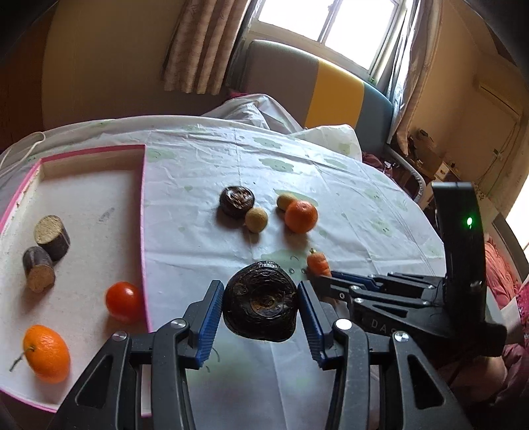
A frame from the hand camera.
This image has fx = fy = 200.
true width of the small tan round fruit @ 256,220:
24 millimeters
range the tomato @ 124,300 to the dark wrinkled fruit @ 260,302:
89 millimeters
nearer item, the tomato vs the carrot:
the tomato
